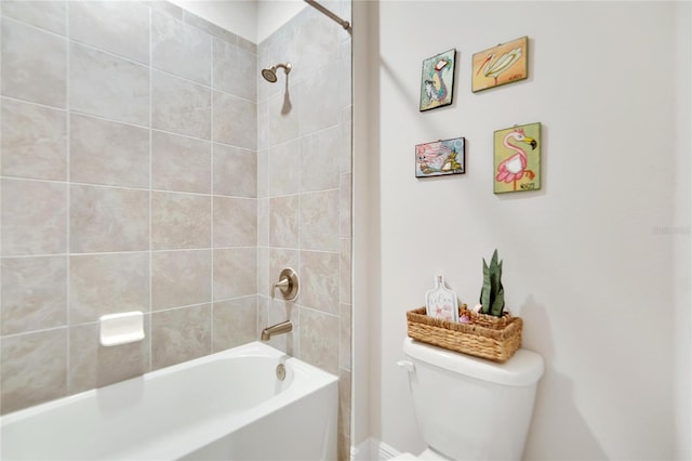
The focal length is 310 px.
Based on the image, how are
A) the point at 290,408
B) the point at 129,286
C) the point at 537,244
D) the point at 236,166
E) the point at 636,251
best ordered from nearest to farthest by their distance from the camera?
the point at 636,251 < the point at 537,244 < the point at 290,408 < the point at 129,286 < the point at 236,166

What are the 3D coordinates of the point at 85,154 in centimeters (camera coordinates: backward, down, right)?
(-131, -32, -109)

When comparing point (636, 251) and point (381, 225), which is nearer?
point (636, 251)

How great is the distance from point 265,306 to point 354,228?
0.85 metres

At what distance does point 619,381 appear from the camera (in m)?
0.84

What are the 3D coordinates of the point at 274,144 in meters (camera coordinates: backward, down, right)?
(-1.78, -0.49, -0.41)

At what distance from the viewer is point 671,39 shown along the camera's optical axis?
2.51ft

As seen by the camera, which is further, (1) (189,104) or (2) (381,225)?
(1) (189,104)

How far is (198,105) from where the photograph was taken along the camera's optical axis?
1.64m

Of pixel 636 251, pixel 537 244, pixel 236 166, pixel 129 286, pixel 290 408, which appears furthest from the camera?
pixel 236 166

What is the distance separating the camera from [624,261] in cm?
83

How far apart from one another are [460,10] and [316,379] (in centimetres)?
158

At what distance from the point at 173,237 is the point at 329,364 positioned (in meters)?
0.99

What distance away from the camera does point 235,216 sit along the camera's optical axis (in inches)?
70.8

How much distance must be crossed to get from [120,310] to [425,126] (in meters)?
1.54

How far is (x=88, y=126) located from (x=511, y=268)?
1746 mm

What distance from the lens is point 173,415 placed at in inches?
58.9

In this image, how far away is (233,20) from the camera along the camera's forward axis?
178 cm

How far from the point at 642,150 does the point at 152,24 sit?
6.49ft

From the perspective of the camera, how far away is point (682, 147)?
715 mm

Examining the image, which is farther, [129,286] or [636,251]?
[129,286]

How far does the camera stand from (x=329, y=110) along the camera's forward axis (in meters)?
1.49

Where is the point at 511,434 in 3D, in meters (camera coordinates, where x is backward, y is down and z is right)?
(-0.90, 0.59, 0.48)
